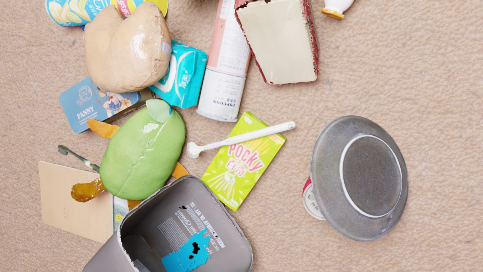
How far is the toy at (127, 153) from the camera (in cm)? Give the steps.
Opposite edges: (72, 197), (180, 114)
Actual span parallel to the image plane: about 24.8 cm
Span in the image = sqrt((180 - 72)^2 + (197 - 114)^2) = 136 px
Focal length: about 350 px
Distance from the camera = focal length * actual span / span in the image = 350 * 24.8 / 136 = 63.8 cm
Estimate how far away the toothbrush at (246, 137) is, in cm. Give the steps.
Opposite edges: (186, 150), (295, 127)
Actual span parallel to the image plane: about 18.3 cm
Span in the image = sqrt((295 - 186)^2 + (150 - 127)^2) = 111 px
Distance from the camera = focal length * actual span / span in the image = 350 * 18.3 / 111 = 57.7 cm
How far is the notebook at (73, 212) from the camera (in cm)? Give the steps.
Opposite edges: (38, 161), (105, 242)
Actual span parallel to the image plane: about 22.3 cm
Span in the image = sqrt((105 - 38)^2 + (242 - 161)^2) = 105 px
Distance from the camera = focal length * actual span / span in the image = 350 * 22.3 / 105 = 74.3 cm
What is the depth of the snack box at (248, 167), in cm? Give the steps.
Opposite edges: (266, 124), (216, 195)
Actual span parallel to the image plane: about 15.1 cm
Span in the image = sqrt((266 - 216)^2 + (195 - 124)^2) = 87 px
Distance from the camera = focal length * actual span / span in the image = 350 * 15.1 / 87 = 60.7 cm
